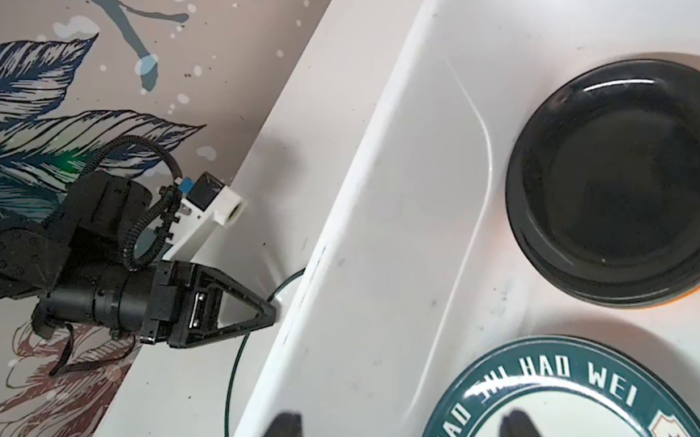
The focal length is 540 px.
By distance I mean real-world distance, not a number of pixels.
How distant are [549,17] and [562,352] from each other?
0.203 meters

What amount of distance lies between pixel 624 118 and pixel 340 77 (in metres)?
0.357

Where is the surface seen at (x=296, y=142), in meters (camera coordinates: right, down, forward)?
(-0.060, -0.086, 0.638)

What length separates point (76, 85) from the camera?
63.7 centimetres

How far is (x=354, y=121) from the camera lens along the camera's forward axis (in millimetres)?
577

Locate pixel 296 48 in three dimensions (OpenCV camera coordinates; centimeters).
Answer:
(-7.6, -23.3, 77.3)

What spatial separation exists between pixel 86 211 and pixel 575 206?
0.424m

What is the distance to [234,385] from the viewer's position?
1.849ft

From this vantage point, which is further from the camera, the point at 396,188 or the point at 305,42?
the point at 305,42

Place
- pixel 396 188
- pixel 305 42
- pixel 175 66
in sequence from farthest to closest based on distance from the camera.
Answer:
pixel 305 42 > pixel 175 66 > pixel 396 188

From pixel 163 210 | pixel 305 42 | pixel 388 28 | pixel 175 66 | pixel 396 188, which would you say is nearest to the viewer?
pixel 396 188

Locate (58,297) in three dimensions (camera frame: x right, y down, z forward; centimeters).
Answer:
(-24.9, 5.8, 51.2)

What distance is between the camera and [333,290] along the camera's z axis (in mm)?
313

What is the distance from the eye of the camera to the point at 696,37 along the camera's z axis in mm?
309

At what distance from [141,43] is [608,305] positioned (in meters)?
0.583

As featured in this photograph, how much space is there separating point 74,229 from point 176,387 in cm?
19.9

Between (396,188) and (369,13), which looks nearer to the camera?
(396,188)

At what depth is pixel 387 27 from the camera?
0.597m

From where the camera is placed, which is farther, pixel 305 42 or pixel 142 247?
pixel 305 42

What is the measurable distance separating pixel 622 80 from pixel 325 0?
536 millimetres

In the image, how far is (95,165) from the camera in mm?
679

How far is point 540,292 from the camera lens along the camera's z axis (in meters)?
0.368

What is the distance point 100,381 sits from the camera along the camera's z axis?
0.768 m
